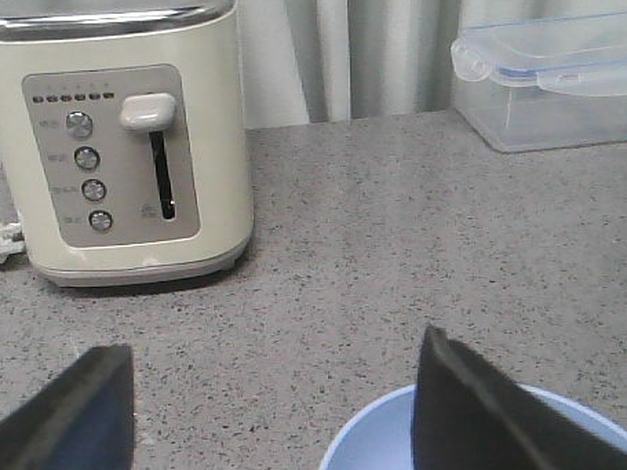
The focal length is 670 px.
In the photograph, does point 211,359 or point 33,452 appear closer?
point 33,452

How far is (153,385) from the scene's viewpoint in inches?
14.56

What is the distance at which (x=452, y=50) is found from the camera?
24.42 inches

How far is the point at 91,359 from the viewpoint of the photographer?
0.327 feet

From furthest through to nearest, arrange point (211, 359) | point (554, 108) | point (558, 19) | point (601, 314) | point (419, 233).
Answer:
1. point (558, 19)
2. point (554, 108)
3. point (419, 233)
4. point (601, 314)
5. point (211, 359)

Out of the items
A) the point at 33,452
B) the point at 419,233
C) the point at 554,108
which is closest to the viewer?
the point at 33,452

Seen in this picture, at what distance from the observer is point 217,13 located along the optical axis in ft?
1.17

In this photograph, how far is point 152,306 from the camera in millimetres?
428

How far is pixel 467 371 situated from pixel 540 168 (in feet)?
1.64

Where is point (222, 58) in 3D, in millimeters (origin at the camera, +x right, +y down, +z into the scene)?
(-50, -97, 370)

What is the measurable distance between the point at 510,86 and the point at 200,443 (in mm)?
374

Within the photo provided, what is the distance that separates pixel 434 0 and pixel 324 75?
125 millimetres

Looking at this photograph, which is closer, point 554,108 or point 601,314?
point 601,314

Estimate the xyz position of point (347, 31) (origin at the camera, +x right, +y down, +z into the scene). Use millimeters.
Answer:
(32, -190, 634)

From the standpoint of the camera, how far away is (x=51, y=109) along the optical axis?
0.36 m

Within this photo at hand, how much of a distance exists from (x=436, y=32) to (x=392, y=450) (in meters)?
0.49

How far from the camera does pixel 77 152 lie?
37.0 centimetres

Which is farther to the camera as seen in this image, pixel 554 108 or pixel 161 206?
pixel 554 108

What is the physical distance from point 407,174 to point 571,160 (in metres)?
0.14

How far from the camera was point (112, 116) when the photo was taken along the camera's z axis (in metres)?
0.36

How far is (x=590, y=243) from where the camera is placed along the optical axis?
1.564 feet

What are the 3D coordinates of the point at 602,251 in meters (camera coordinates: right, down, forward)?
(0.193, 0.011, 0.469)

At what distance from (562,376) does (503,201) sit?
183mm
